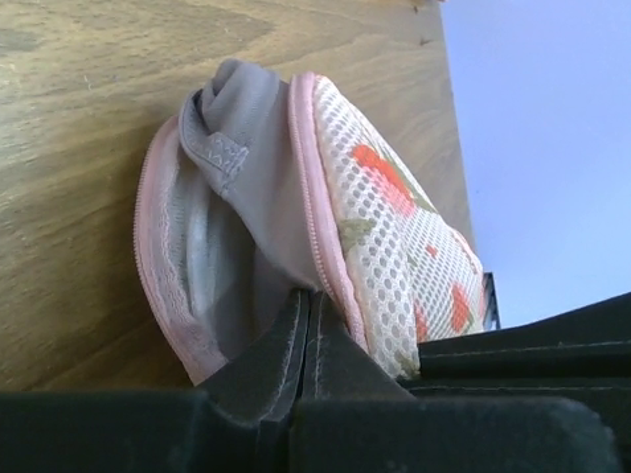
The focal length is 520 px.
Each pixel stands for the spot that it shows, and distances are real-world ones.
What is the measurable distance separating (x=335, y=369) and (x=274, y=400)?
1.7 centimetres

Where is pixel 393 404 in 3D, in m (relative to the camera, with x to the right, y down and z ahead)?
(0.005, 0.011, 0.033)

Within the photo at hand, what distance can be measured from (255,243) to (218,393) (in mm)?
69

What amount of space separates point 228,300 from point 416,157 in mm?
352

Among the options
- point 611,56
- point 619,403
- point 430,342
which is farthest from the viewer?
point 611,56

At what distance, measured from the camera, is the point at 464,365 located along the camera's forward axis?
111mm

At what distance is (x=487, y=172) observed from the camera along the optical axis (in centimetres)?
66.9

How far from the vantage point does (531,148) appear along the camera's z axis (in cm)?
63.9

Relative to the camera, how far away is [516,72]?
615 millimetres

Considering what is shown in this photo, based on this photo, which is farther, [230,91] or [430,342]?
[230,91]

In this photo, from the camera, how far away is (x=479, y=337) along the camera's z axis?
0.372ft

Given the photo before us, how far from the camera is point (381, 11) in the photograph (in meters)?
0.41

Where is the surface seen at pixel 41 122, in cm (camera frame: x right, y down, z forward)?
(-7.2, -3.0, 13.9)

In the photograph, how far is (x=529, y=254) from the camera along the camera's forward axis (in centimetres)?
69.0

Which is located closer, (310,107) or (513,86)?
(310,107)

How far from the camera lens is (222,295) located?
14.1 cm

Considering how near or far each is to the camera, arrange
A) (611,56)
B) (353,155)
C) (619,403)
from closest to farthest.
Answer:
(619,403) < (353,155) < (611,56)

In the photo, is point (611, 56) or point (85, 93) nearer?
point (85, 93)

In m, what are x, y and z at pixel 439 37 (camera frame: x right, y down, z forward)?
(0.145, -0.232, 0.596)

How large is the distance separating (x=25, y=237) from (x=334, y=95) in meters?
0.09

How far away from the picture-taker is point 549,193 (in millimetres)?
650

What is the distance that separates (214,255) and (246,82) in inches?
1.97

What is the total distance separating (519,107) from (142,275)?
597 mm
